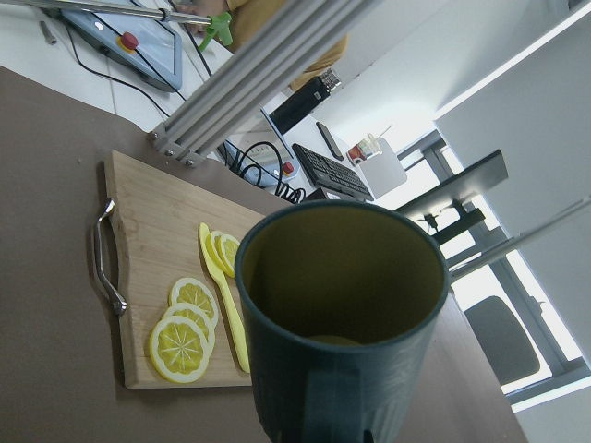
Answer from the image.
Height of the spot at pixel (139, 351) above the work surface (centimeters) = 1.8
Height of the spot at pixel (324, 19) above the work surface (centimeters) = 24.8
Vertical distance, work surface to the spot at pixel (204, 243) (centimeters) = 2.0
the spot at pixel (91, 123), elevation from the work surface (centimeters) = 0.0
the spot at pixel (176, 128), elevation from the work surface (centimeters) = 4.2
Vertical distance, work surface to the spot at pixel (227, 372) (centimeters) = 1.7
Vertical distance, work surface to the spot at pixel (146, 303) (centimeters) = 1.6
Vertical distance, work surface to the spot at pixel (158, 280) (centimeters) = 1.7
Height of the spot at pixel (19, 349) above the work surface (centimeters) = 0.0
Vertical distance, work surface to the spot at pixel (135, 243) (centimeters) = 1.6
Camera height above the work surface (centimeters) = 29.7
